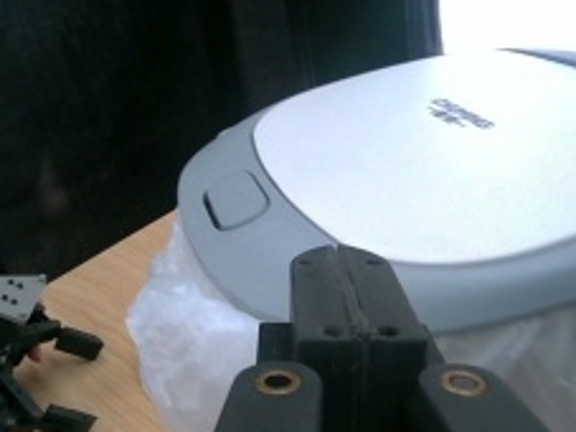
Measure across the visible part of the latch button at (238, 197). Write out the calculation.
Actual span ≈ 2.2 cm
Edge pixels: (208, 213), (260, 187)
Span in the image = √((260 - 208)² + (213 - 187)²) = 58 px
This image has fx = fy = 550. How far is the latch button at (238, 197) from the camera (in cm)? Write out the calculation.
Distance from the camera = focal length · actual span / span in the image = 550 · 2.2 / 58 = 20.9 cm
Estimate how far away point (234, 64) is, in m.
1.577
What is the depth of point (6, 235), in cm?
129.4
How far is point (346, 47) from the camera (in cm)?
164.9
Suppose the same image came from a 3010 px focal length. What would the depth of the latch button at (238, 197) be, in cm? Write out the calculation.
Distance from the camera = focal length · actual span / span in the image = 3010 · 2.2 / 58 = 114.2 cm
